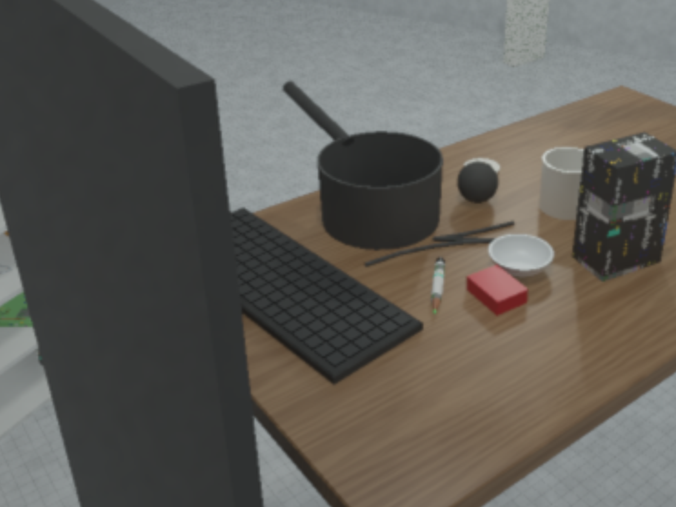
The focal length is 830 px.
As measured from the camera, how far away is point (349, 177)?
3.947 feet

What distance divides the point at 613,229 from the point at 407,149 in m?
0.34

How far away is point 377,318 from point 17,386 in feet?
4.98

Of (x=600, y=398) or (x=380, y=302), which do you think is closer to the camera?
(x=600, y=398)

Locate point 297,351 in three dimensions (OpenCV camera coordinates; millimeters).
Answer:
(-42, 105, 919)

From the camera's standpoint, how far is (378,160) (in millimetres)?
1202

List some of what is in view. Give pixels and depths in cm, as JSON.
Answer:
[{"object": "pot", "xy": [375, 166], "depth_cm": 120.7}, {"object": "box", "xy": [497, 289], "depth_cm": 97.2}, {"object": "keyboard", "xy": [313, 302], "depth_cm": 97.8}, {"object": "ball", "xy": [477, 182], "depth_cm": 114.6}]

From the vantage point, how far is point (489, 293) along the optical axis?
3.170 ft

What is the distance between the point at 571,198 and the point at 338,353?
42.6cm

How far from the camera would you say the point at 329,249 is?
1100 mm

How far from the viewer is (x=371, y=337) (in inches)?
36.21

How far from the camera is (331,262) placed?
3.528ft

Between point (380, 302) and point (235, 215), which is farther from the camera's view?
point (235, 215)

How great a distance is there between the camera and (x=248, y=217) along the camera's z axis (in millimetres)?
1147

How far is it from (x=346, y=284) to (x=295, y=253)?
0.315ft

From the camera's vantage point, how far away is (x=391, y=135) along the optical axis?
1178mm

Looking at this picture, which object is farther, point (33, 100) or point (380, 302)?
point (380, 302)

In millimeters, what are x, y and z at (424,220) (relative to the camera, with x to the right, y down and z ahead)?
(114, -43, 1091)
